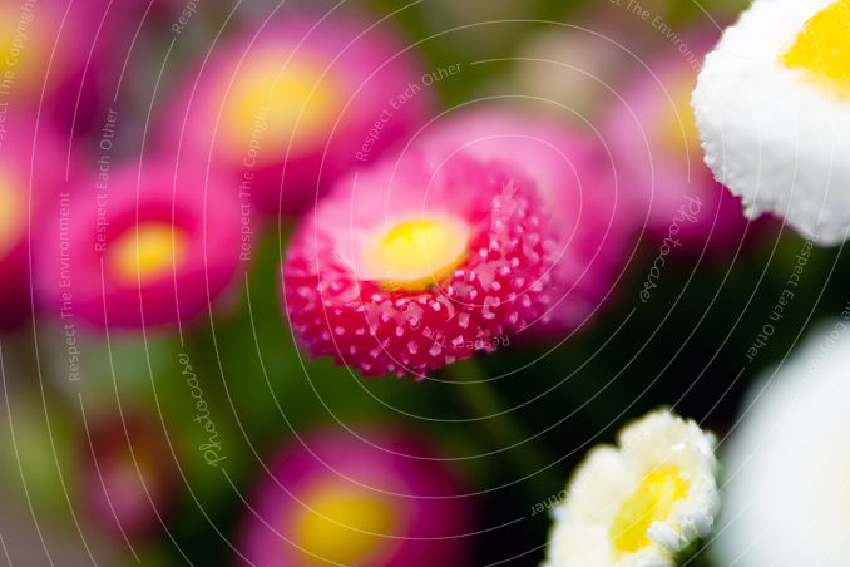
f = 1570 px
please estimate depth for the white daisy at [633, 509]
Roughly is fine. 0.13m.
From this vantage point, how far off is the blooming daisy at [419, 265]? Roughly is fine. 0.13m.
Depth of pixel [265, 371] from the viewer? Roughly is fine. 0.14m.
